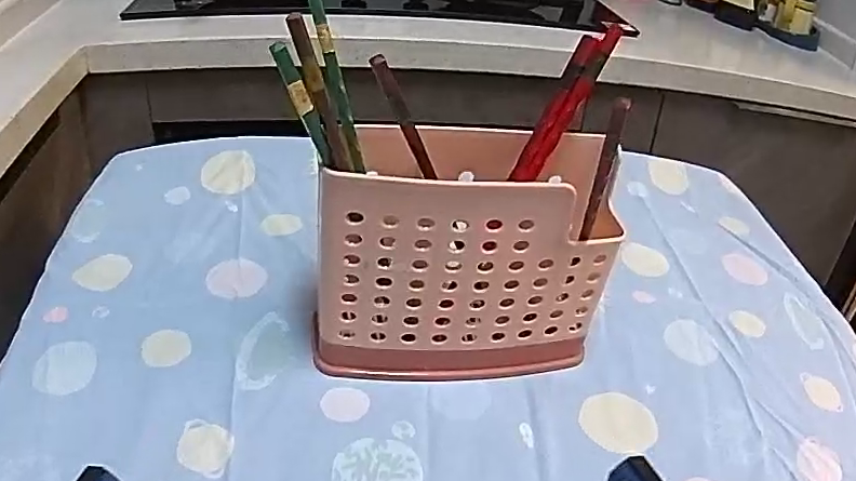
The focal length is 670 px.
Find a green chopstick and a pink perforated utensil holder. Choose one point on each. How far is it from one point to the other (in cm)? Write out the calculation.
Green chopstick: at (278, 49), depth: about 28.0 cm
Pink perforated utensil holder: at (464, 274), depth: about 37.3 cm
Difference across the image: about 13.6 cm
Depth difference = 37.3 - 28.0 = 9.3 cm
Distance = sqrt(difference across the image^2 + depth difference^2) = sqrt(13.6^2 + 9.3^2) = 16.5 cm
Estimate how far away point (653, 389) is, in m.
0.420
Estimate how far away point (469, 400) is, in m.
0.408
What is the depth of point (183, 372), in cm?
41.2
